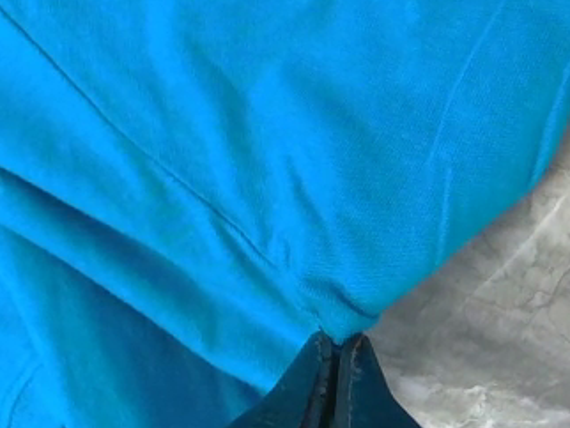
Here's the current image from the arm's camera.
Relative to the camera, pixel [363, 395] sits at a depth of 10.4 centimetres.
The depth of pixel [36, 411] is 22.0 centimetres.
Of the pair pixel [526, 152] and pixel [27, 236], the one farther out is pixel [27, 236].
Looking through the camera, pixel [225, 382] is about 18.9 centimetres away.
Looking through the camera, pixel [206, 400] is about 19.1 centimetres away.
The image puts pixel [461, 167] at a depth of 14.5 centimetres.
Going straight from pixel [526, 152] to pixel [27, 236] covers 12.9 centimetres.
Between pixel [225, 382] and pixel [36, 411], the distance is 7.0 centimetres.
